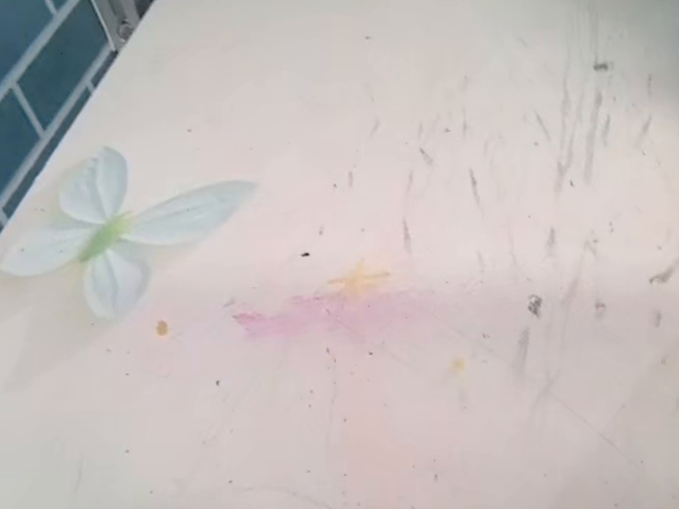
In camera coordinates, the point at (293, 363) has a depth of 24.3 centimetres.
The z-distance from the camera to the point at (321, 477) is 21.1 centimetres.
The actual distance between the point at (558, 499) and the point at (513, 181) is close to 12.8 centimetres.
